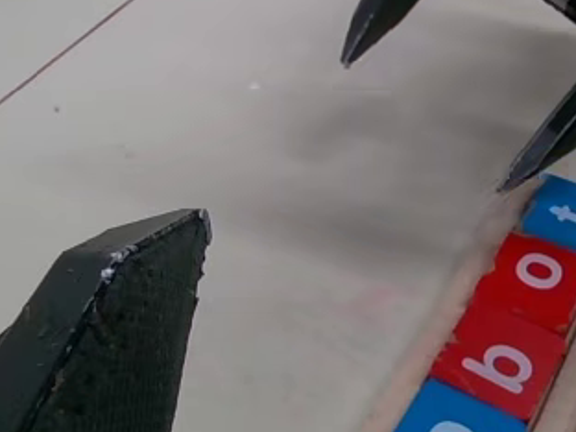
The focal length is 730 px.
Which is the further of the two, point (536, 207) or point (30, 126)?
point (30, 126)

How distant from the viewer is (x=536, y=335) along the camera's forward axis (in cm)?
21.2

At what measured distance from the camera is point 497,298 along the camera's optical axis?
223 mm

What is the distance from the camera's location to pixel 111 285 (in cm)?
7.6

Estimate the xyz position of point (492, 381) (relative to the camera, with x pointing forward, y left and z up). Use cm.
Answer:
(20.4, -5.8, -4.7)

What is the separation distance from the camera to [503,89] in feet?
0.987

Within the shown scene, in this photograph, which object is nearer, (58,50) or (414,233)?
(414,233)

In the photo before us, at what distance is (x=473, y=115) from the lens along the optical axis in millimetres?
292

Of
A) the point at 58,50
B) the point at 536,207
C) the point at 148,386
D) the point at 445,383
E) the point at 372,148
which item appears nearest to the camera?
the point at 148,386

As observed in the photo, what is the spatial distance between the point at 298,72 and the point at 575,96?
13.0cm

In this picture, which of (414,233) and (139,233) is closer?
(139,233)

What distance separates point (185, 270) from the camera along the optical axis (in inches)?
3.85

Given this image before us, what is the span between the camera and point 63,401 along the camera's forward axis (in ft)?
0.217

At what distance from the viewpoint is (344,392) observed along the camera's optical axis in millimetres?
216

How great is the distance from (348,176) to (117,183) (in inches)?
3.44

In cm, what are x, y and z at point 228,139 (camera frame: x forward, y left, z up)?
(29.7, 2.3, 3.1)

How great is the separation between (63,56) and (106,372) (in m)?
0.305

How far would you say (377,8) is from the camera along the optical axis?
0.269m

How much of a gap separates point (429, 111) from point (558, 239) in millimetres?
87

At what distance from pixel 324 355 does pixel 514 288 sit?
0.063 metres

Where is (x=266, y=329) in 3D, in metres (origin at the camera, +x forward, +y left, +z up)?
(0.234, 0.006, -0.035)

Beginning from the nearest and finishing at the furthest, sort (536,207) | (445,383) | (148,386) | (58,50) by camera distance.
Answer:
(148,386)
(445,383)
(536,207)
(58,50)
